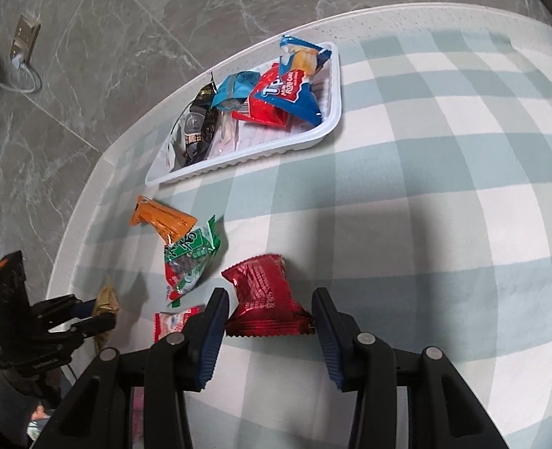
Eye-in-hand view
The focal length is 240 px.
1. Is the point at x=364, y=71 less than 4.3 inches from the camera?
no
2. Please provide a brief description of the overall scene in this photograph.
A black gripper is positioned around a shiny red packet above a table with a checked covering. Other colourful packets lie nearby, and a white tray towards the back holds several more. Another dark robotic gripper is visible at the left edge, and the floor beyond the table is grey.
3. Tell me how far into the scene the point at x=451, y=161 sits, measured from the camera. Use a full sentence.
Along the camera's viewing axis, the point at x=451, y=161 is 5.2 inches out.
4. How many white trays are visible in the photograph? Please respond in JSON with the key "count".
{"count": 1}
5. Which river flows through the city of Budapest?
The Danube flows through Budapest.
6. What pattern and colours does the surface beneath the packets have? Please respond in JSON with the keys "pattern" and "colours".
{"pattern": "checked", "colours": ["white", "blue-grey"]}
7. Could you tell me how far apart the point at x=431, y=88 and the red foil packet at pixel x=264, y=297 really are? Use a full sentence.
The 3D distance between the point at x=431, y=88 and the red foil packet at pixel x=264, y=297 comes to 9.3 inches.
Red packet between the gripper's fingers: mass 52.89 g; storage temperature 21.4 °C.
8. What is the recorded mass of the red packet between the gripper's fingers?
The recorded mass of the red packet is 52.89 g.
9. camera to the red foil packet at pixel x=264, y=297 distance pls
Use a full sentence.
Along the camera's viewing axis, the red foil packet at pixel x=264, y=297 is 4.6 inches out.
